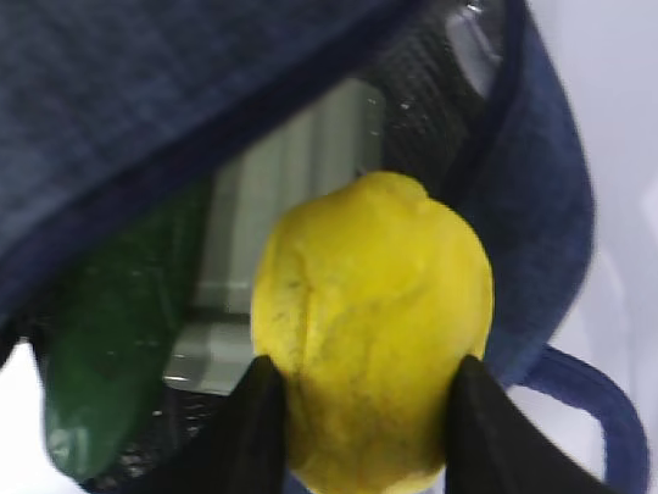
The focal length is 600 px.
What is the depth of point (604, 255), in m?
0.233
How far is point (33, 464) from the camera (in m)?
0.374
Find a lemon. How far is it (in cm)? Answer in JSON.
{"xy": [373, 295], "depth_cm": 9.9}
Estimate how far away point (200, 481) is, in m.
0.075
